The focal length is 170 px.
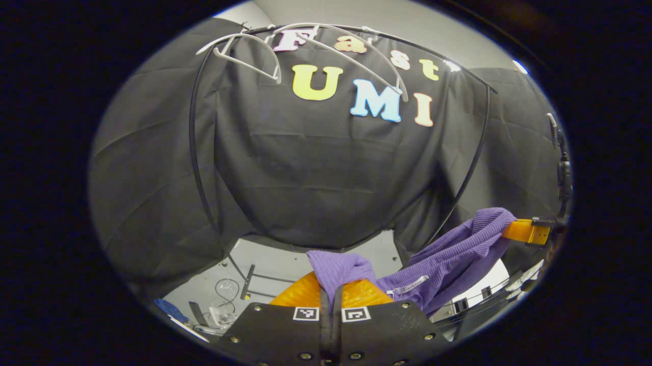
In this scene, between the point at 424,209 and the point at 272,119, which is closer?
the point at 272,119

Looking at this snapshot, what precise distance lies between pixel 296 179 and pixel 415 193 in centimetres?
96.2

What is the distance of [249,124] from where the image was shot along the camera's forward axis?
2.848 feet

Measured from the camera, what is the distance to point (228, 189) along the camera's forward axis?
1.002 meters

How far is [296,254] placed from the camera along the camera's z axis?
107.3 cm

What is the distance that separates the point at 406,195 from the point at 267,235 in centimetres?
120.1

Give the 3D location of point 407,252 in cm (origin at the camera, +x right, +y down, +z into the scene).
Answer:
(69.0, 65.8, 115.3)

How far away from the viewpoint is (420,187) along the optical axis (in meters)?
1.177

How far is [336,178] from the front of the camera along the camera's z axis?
1048 millimetres

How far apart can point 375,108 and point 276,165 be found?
0.767m

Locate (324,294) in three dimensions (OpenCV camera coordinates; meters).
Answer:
(-0.002, 0.083, 0.086)

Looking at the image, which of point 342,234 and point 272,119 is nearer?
point 272,119

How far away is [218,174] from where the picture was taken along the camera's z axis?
92.9 centimetres

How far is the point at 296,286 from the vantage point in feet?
0.306

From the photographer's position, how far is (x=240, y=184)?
1007 millimetres

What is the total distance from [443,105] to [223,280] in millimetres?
2176

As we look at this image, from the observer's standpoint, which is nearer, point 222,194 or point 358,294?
point 358,294
